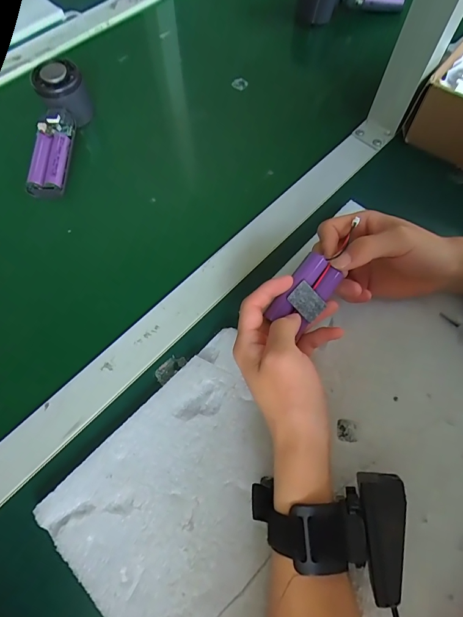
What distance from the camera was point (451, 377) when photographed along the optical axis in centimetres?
30.2

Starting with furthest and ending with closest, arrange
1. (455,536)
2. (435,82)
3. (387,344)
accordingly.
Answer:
(435,82) → (387,344) → (455,536)

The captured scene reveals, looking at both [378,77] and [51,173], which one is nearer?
[51,173]

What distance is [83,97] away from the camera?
0.433 metres

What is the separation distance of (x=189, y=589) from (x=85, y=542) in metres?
0.081

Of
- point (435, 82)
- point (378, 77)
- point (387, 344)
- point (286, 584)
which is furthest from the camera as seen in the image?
point (378, 77)

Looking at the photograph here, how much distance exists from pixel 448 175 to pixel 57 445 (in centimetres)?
48.6

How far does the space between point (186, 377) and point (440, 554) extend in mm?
227

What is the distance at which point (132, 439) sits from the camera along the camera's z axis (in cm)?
28.0

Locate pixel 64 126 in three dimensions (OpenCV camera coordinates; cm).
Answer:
(-19.3, -21.1, 40.5)

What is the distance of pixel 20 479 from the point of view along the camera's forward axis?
0.919ft

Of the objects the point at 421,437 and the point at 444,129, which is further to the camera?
the point at 444,129

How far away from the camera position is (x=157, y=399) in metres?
0.294

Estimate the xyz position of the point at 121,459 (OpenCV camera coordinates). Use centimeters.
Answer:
(-8.5, 11.8, 27.3)

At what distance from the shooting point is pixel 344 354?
31.2cm

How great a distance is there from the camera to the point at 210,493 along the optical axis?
0.880ft

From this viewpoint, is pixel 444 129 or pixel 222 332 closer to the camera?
pixel 222 332

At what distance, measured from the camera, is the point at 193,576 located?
0.246 m

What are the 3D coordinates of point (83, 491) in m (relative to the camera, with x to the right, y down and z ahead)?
(-0.111, 0.138, 0.265)

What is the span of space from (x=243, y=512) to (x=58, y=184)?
372mm

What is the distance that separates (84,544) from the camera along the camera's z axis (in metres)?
0.254

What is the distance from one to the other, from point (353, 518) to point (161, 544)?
0.137 meters

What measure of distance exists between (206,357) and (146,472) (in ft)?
0.338
